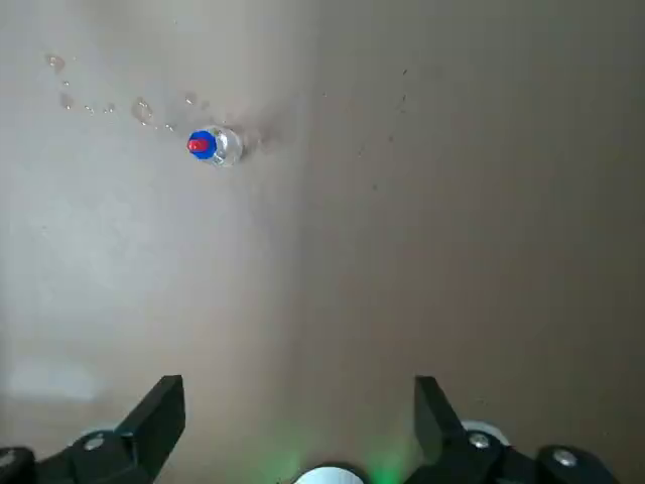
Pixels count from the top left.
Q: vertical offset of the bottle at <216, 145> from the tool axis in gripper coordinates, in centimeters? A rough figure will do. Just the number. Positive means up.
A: 14
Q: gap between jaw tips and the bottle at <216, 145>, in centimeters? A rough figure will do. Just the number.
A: 41
